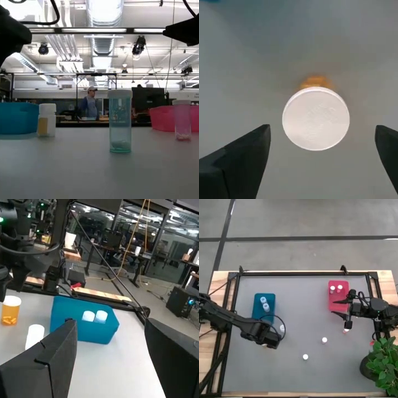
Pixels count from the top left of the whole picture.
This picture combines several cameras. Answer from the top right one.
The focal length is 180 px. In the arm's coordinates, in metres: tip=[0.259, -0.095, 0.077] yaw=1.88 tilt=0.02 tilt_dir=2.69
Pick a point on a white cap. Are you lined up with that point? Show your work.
White cap: pixel (316, 119)
Where the gripper would land: (323, 129)
Gap right in the image: about -0.005 m
Gap up in the image: about 0.007 m
Image right, in the arm's axes = (cos(yaw), sin(yaw)) = (cos(1.88), sin(1.88)) = (-0.304, 0.953)
Image up, in the arm's axes = (-sin(yaw), cos(yaw)) = (-0.953, -0.304)
Move = gap right * image right + gap up * image up = -0.005 * (-0.304, 0.953) + 0.007 * (-0.953, -0.304) = (-0.005, -0.007) m
Target = tip + move = (0.259, -0.095) + (-0.005, -0.007) = (0.254, -0.102) m
Length of the move = sqrt((-0.005)^2 + (-0.007)^2) = 0.009 m
Lined up (within 0.02 m)? 0.009 < 0.02, so yes
